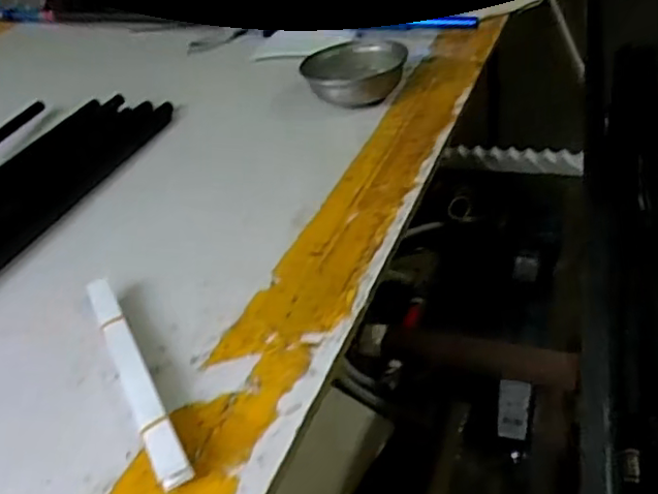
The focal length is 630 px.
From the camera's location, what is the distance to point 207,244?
63.7cm

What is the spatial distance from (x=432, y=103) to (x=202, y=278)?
38.9 cm

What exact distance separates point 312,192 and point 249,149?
134mm

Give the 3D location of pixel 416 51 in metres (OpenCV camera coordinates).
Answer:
(0.133, -0.297, 0.957)

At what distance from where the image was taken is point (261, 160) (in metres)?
0.749

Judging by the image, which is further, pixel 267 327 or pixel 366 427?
pixel 366 427

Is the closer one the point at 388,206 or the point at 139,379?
the point at 139,379

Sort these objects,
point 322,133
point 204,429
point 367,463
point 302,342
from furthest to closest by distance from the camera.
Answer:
point 367,463 > point 322,133 > point 302,342 > point 204,429

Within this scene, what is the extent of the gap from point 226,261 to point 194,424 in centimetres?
18.6

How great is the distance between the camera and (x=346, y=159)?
729 millimetres

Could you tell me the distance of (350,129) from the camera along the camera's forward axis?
78.6 cm

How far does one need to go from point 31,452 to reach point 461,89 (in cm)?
63.6

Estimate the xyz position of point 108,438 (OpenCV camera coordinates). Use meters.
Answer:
(-0.163, 0.142, 0.472)

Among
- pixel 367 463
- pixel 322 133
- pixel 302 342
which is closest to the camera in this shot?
pixel 302 342

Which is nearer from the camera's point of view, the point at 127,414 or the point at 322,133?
the point at 127,414

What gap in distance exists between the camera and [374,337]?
0.740m

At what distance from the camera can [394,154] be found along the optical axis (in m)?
0.725

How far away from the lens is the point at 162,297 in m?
0.589

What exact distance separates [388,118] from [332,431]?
1.782 ft

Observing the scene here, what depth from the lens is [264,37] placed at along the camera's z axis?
111.1 cm

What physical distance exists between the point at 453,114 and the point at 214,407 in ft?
1.584

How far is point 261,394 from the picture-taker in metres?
0.481

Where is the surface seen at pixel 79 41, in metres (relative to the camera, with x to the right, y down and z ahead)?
(-0.483, -0.397, 1.237)
